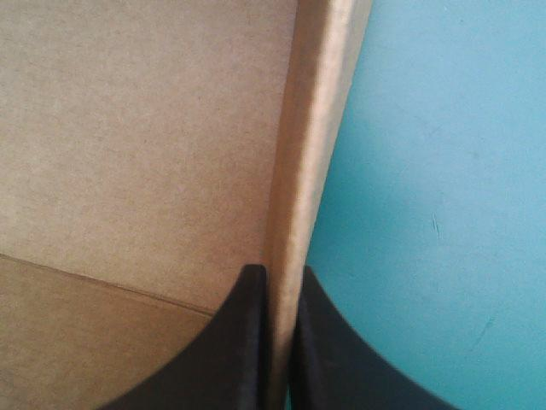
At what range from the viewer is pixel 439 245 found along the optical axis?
0.206 metres

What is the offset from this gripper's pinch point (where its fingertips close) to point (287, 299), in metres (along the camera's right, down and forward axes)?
(0.002, -0.005, -0.023)

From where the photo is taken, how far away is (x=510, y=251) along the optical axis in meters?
0.201

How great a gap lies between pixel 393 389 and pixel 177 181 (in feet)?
0.482

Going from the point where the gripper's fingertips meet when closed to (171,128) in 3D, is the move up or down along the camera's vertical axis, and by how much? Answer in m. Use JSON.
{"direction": "up", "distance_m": 0.058}

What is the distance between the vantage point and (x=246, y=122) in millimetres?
184

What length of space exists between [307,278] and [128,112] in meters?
0.126

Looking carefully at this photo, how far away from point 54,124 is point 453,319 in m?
0.213

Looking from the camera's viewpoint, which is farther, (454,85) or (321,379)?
(454,85)

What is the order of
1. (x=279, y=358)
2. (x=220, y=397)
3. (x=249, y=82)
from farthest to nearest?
(x=249, y=82)
(x=279, y=358)
(x=220, y=397)

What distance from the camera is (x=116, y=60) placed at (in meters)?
0.189

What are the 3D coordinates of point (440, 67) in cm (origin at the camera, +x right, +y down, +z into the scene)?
(7.9, -5.5, 19.8)

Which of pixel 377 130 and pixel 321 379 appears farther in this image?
pixel 377 130

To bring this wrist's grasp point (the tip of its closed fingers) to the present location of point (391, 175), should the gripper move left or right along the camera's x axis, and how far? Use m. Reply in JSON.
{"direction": "right", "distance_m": 0.057}

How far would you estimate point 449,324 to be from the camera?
8.19 inches

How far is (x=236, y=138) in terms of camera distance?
0.610 feet

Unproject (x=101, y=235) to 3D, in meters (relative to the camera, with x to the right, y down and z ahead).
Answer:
(-0.083, 0.024, 0.205)

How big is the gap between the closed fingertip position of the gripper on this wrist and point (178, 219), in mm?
89

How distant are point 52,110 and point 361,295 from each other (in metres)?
0.174

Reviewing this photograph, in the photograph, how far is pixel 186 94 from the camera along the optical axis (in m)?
0.186

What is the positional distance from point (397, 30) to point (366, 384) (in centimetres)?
17.5

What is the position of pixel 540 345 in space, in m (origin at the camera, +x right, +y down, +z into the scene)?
(0.128, 0.076, 0.202)

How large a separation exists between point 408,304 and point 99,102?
17.6 centimetres

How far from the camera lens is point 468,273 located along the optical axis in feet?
0.671

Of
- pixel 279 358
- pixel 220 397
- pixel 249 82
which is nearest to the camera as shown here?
pixel 220 397

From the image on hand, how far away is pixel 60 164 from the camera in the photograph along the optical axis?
203 mm

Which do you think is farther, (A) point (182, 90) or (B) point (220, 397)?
(A) point (182, 90)
